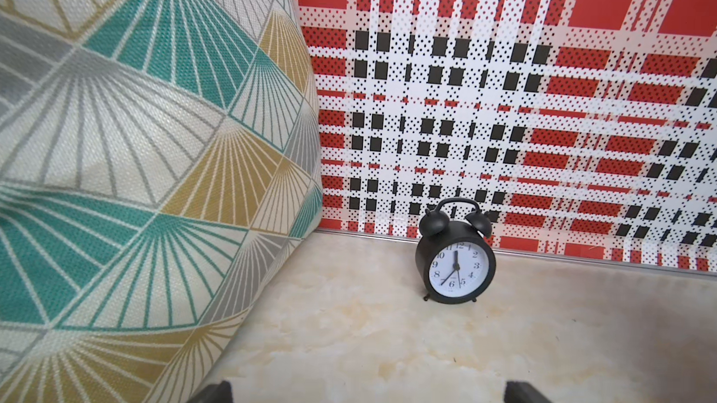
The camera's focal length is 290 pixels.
I need to line up with the black alarm clock. How far sideways?

Right by 10.4 cm

How far forward must the end effector still travel before its fingertips draw level with the black alarm clock?

22.9 cm

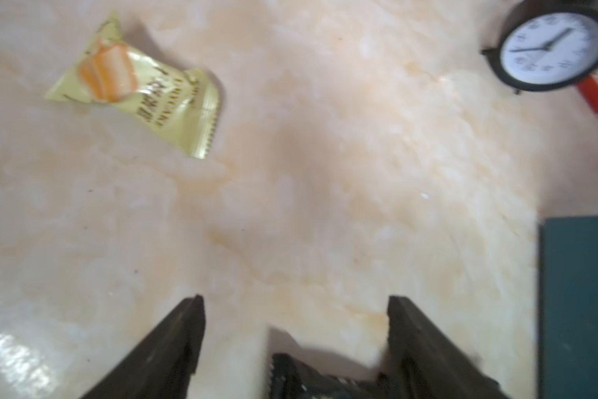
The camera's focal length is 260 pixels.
I need to line up with the yellow-gold packet. How far sideways?

Left by 8.5 cm

How far forward must the end effector still travel before its fingertips draw level with the yellow-gold packet?

6.8 cm

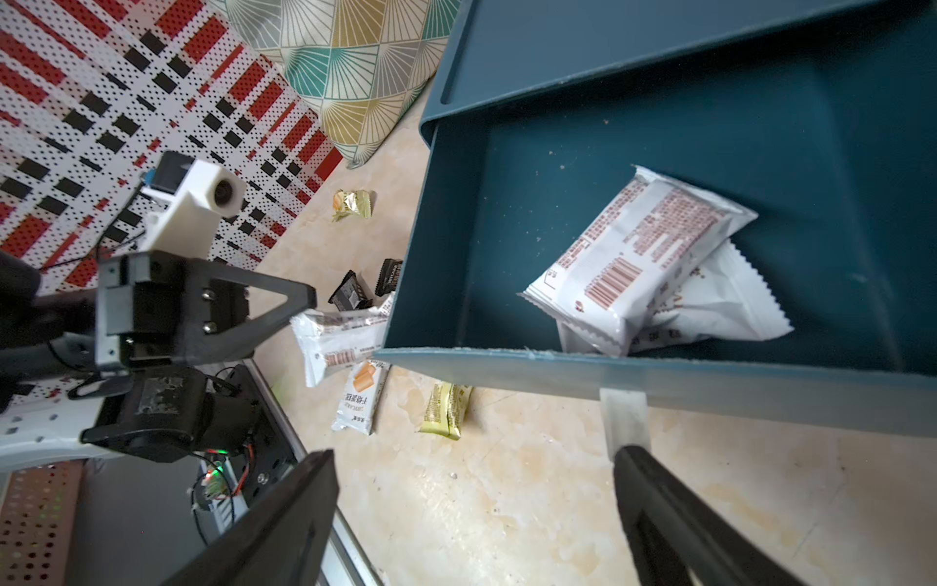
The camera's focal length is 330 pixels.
I need to line up with the white cookie packet near (723, 303). How far sideways?

Right by 10.0 cm

How far forward must the end effector still travel before its fingertips draw level with the white cookie packet near (723, 303)?

5.2 cm

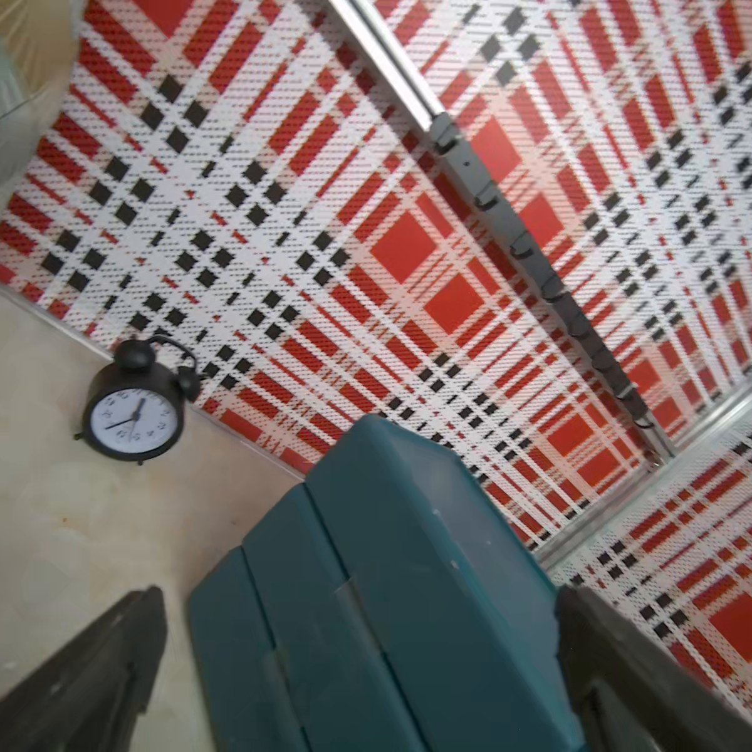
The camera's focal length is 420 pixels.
I need to line up with the black alarm clock. How far sideways?

Left by 20.2 cm

How far forward must the end effector still travel before its fingertips draw level with the black alarm clock?

28.1 cm

